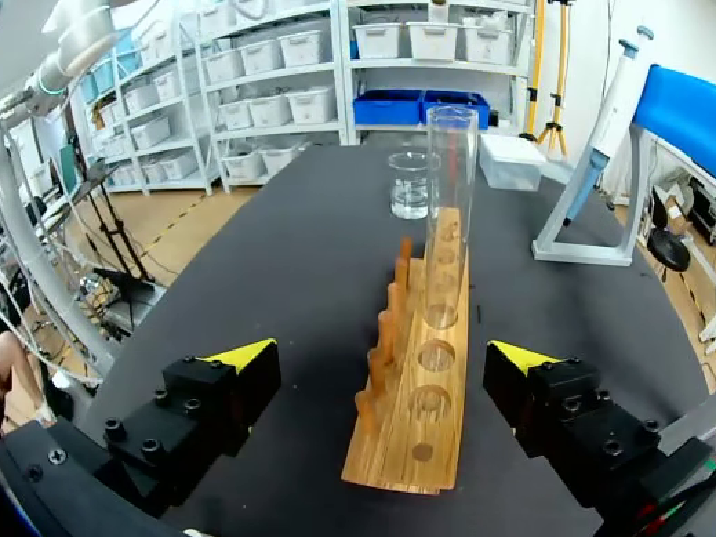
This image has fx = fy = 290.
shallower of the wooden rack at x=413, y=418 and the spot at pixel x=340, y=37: The wooden rack at x=413, y=418.
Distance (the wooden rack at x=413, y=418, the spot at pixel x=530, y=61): 1.84 meters.
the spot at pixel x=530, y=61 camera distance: 1.12 meters.
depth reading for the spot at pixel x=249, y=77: 1.63 meters.
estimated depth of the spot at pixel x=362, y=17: 1.53 meters.
